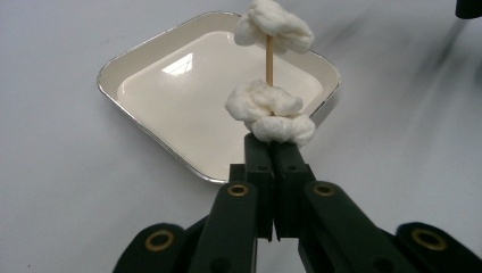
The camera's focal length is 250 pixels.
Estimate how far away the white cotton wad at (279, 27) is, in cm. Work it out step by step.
Real span ≈ 2.9 cm
Edge pixels: (240, 20), (312, 33)
Span in the image = √((312 − 240)² + (33 − 20)²) = 73 px
Depth = focal length × real span ÷ span in the image = 250 × 2.9 ÷ 73 = 9.9 cm
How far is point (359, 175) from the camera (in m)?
0.165
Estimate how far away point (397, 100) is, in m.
0.211
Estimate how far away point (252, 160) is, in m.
0.083
